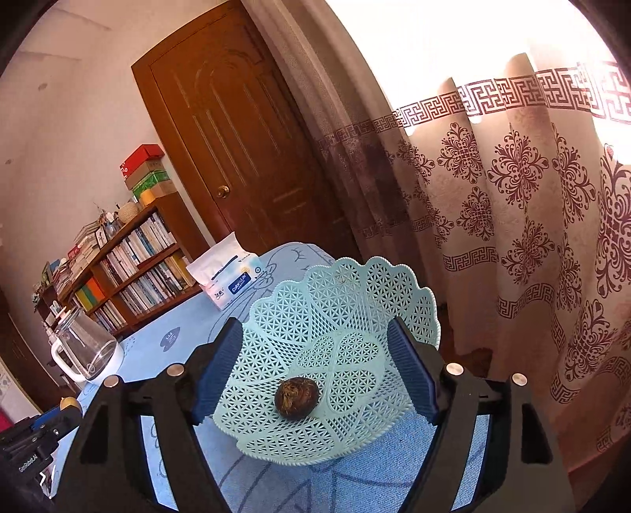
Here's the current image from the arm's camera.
The point at column 334, row 376 lies at roughly 8.4 in from the camera.
Ranking the point at column 404, row 201 and the point at column 325, row 365 by depth, the farther comes out as the point at column 404, row 201.
The nearer to the camera, of the point at column 204, row 425 and the point at column 404, row 191, is the point at column 204, row 425.
The distance between the lens and the point at column 190, row 72 is 38.3 in.
Relative to the camera, the point at column 387, row 264 sits at a depth of 9.3 in.
